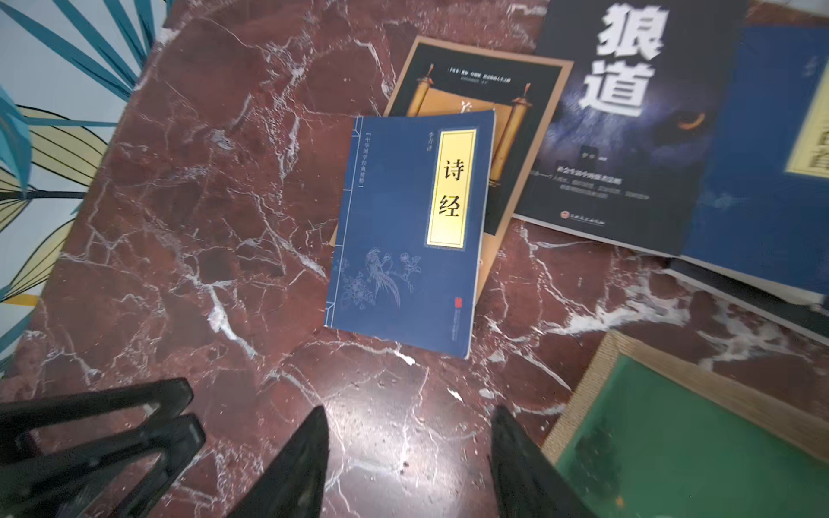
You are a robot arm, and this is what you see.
To be in the horizontal centre of the wrist-camera image, the cover at (620, 164) would need to be nudged to the left.
If the robot picked up the big white title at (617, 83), it would carry it to the navy book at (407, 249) by moving it to the left in the frame.
The way the cover at (620, 164) must go, vertically in the frame, to land at the navy book is down.
The navy book is the target; the vertical direction the big white title needs to travel in the image is down.
